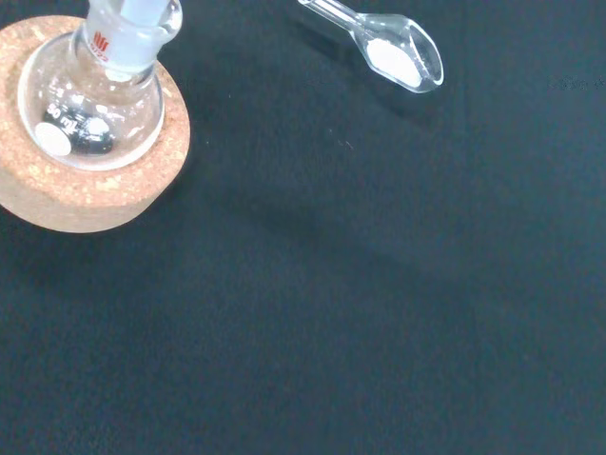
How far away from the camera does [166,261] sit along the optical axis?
0.246m

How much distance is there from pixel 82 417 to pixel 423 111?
10.56 inches

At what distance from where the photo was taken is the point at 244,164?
28.5 cm

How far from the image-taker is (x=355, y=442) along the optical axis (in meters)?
0.269

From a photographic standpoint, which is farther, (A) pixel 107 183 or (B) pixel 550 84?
(B) pixel 550 84

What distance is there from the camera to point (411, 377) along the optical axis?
0.981ft

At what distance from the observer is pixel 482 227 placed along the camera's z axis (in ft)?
1.213

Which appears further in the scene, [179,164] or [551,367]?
[551,367]

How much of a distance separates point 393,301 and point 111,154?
0.166 meters

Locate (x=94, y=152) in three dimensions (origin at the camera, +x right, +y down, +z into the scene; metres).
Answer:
(-0.073, -0.026, 0.206)

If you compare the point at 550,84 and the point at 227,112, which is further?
the point at 550,84

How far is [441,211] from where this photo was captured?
354 millimetres

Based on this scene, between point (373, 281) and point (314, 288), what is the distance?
1.53 inches

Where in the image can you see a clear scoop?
(399,53)

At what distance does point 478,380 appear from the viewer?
0.325 meters

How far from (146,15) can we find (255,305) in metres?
0.135

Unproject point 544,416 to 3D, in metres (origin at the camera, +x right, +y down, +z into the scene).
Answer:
(0.142, 0.111, 0.345)

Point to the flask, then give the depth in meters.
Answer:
[92, 117], 0.201 meters

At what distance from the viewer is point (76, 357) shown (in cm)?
21.6
